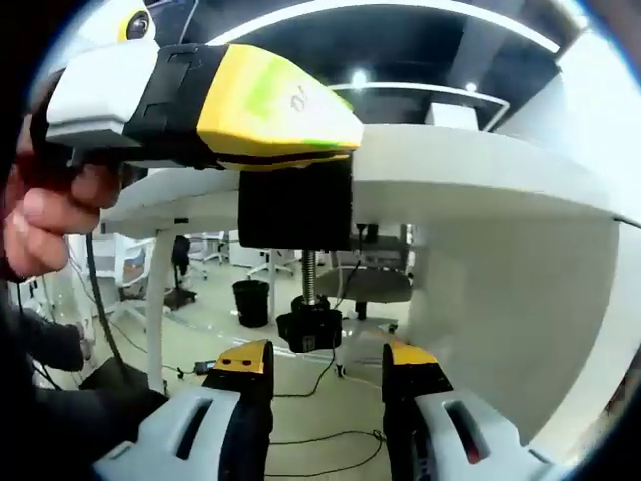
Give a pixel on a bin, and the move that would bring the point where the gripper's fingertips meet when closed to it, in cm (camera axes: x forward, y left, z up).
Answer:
(250, 301), offset (115.8, 53.6, -34.1)

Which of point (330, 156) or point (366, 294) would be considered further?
point (366, 294)

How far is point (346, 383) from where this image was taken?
780mm

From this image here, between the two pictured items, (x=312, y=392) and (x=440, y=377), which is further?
(x=312, y=392)

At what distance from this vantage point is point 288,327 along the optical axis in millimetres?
95

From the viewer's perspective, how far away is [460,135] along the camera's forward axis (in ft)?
0.20

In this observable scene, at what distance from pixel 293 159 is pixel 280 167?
1.1cm

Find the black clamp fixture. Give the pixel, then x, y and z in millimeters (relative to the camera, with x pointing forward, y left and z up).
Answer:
[295,205], at (75, 13, 13)

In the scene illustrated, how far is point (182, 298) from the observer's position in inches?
58.42

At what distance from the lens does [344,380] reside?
80.2 cm

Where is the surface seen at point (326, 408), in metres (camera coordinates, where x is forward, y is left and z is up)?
(0.631, 0.018, -0.648)

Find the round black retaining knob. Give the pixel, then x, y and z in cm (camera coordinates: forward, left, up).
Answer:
(308, 329), at (9.4, 1.0, -4.2)

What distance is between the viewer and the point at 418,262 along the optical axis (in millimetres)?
1050

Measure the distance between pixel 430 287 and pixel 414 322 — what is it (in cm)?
37.9

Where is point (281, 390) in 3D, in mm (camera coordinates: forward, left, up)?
(719, 207, -635)

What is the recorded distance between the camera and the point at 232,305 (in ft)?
5.31

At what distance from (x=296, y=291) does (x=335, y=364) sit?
126.3cm

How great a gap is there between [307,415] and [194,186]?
2.765 feet

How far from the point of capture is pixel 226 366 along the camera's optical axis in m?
0.07

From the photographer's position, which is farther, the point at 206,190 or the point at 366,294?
the point at 366,294
